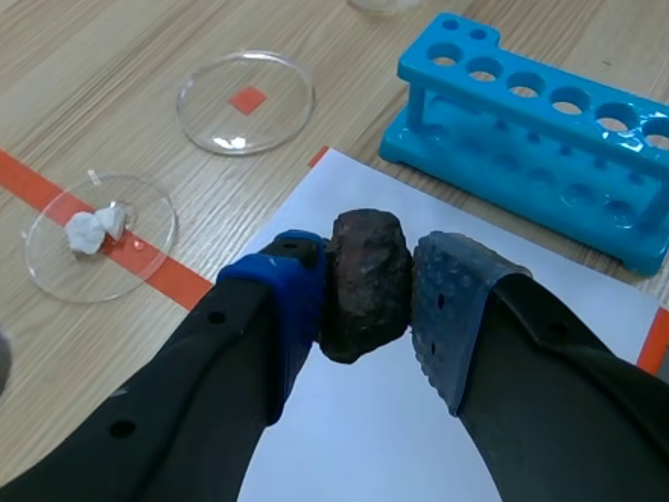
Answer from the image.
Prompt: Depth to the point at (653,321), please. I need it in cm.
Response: About 30.6 centimetres.

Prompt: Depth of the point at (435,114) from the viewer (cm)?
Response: I'd estimate 36.5 centimetres.

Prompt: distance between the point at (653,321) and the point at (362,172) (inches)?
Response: Best guess: 6.9 inches.

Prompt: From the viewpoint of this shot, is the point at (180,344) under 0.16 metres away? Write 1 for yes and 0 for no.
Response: 1

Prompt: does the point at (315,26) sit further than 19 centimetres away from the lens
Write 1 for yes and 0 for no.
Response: 1

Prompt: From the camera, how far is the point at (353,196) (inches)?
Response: Its depth is about 14.0 inches.

